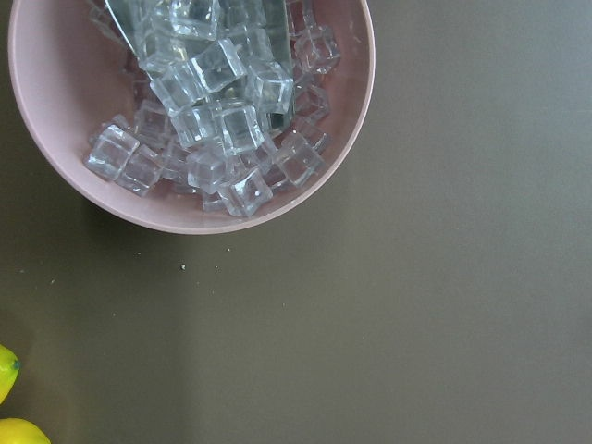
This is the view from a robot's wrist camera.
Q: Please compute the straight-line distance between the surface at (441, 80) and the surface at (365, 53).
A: Just about 122 millimeters.
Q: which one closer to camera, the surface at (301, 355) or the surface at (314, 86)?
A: The surface at (314, 86), I think.
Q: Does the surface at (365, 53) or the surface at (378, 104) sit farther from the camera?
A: The surface at (378, 104) sits farther back.
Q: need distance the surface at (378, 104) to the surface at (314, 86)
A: It's about 73 millimeters.
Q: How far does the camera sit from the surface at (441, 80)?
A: Its depth is about 347 millimeters.
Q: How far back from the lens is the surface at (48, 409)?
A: Depth: 330 millimeters.
